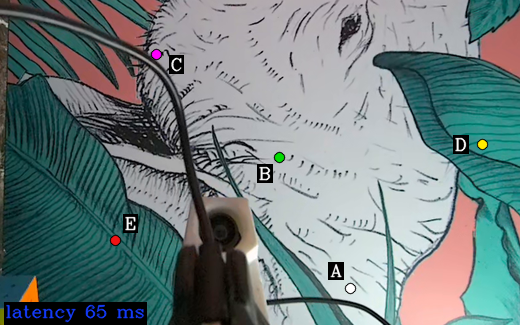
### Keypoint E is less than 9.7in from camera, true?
No.

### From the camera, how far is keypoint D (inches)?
25.4in.

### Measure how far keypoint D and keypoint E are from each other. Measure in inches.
20.6in.

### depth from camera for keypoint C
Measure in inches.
23.0in.

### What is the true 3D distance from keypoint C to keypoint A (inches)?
16.0in.

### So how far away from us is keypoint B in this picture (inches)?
24.0in.

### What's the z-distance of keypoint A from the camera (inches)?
24.7in.

